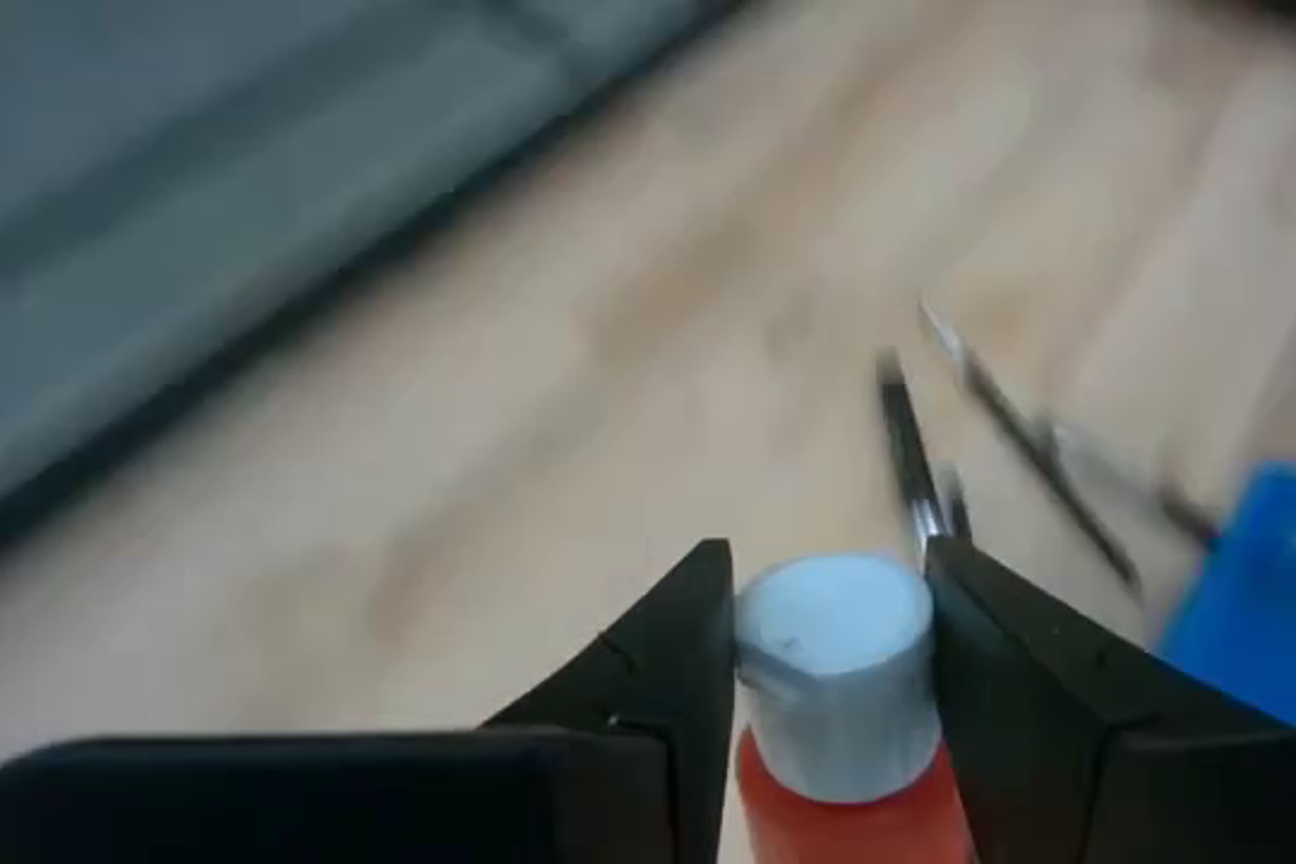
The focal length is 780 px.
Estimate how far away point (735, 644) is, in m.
0.091
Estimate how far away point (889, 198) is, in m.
0.367
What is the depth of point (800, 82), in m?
0.409
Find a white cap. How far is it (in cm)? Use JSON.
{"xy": [834, 613], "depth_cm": 9.1}
